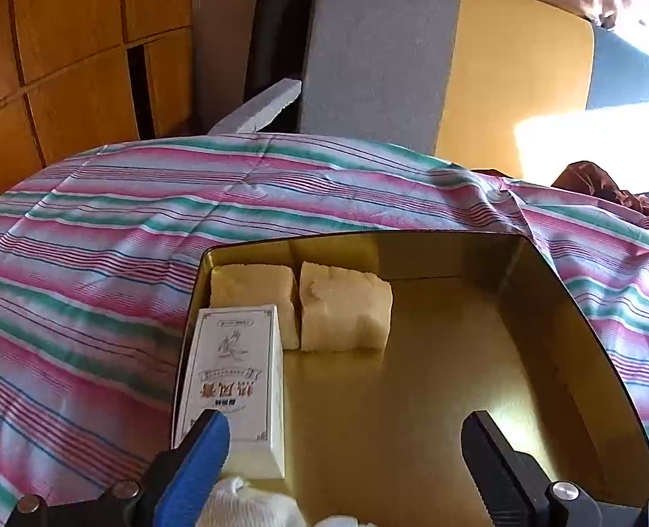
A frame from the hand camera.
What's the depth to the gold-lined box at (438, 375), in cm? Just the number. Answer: 25.1
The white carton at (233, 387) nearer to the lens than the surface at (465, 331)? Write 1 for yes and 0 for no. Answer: 1
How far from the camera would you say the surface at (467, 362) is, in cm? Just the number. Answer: 26.0
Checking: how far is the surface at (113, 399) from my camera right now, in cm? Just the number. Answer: 22.8
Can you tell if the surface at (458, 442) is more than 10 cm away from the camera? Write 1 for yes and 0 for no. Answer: 1
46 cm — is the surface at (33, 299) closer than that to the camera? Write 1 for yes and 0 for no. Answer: 1
